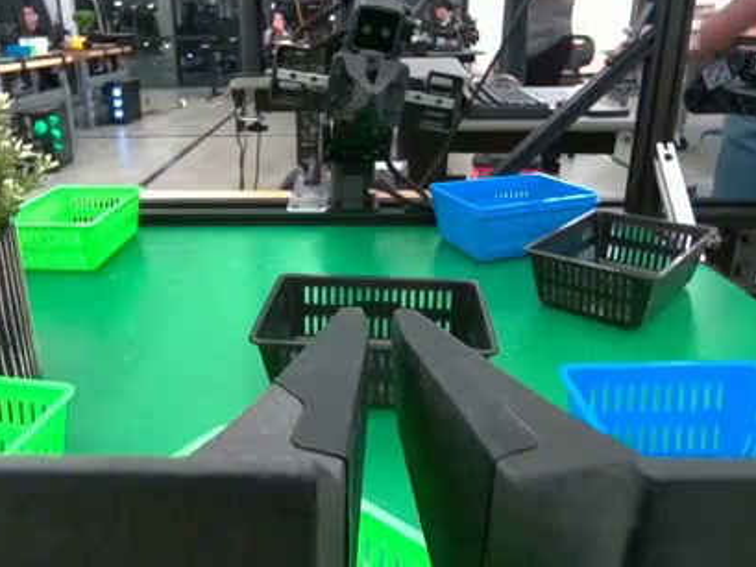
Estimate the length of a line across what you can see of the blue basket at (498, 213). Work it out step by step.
Real span ≈ 16.6 cm
Opposite edges: (439, 224), (593, 207)
Span in pixels = √((593 - 439)² + (224 - 207)²) = 155 px
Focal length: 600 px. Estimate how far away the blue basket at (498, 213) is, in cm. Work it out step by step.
Distance from the camera = focal length · real span / span in pixels = 600 · 16.6 / 155 = 64.3 cm
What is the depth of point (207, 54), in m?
4.395
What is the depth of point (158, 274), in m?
0.618
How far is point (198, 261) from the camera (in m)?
0.649
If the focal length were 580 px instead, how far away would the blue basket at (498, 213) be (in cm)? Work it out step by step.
Distance from the camera = focal length · real span / span in pixels = 580 · 16.6 / 155 = 62.1 cm
